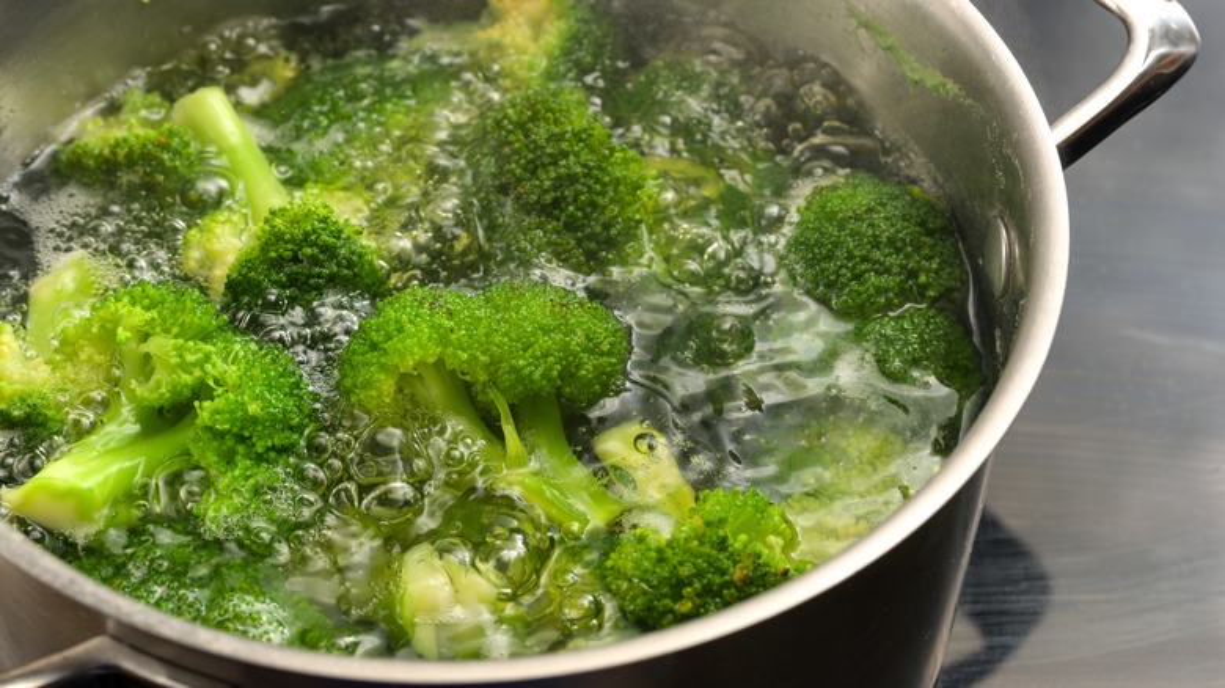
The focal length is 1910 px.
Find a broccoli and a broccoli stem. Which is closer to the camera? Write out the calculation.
Broccoli: pixel (497, 379), depth ≈ 41.7 cm
Broccoli stem: pixel (231, 146), depth ≈ 47.7 cm
Comparison: 41.7 < 47.7
Closer: broccoli
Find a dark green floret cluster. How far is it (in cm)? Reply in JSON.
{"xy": [702, 559], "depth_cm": 38.4}
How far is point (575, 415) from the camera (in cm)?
43.4
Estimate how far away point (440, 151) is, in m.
0.486
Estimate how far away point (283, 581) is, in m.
0.404
